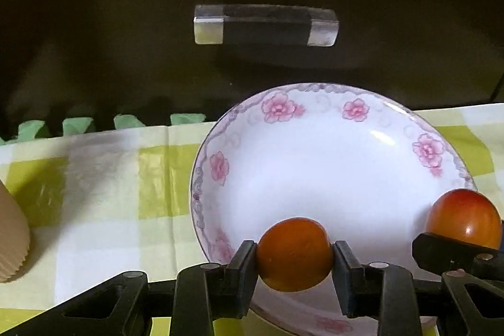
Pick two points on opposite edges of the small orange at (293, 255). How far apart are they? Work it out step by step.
Real span ~ 3.0 cm
Opposite edges: (284, 220), (302, 290)
Span in the image = sqrt((302 - 284)**2 + (290 - 220)**2) = 72 px
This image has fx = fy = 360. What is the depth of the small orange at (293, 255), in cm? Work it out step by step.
Distance from the camera = focal length * real span / span in the image = 360 * 3.0 / 72 = 15.0 cm
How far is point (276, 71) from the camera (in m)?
0.256
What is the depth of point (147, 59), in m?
0.227
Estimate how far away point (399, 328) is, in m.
0.070
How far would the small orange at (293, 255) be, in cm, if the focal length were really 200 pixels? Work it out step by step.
Distance from the camera = focal length * real span / span in the image = 200 * 3.0 / 72 = 8.3 cm
